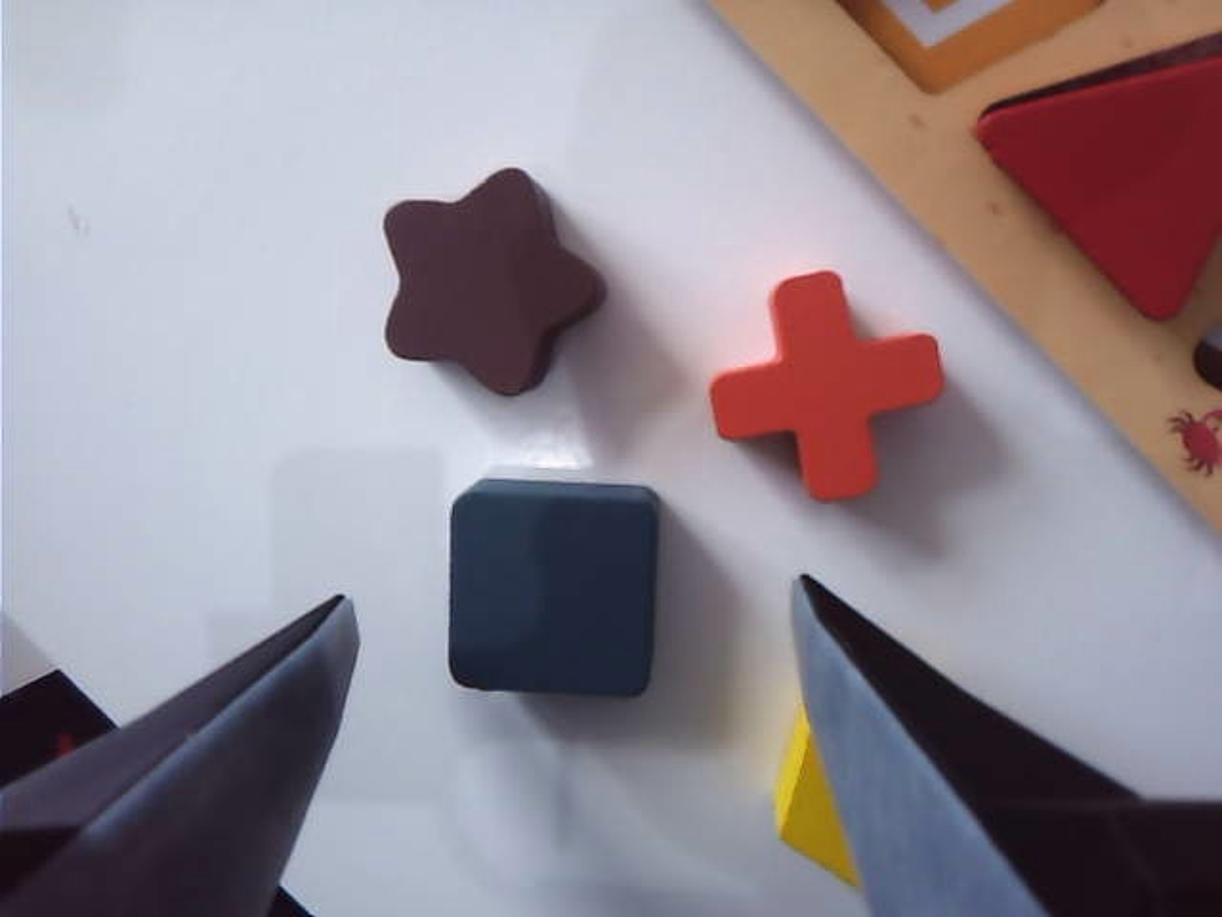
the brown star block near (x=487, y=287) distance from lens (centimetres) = 13.8
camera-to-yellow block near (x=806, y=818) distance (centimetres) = 14.8
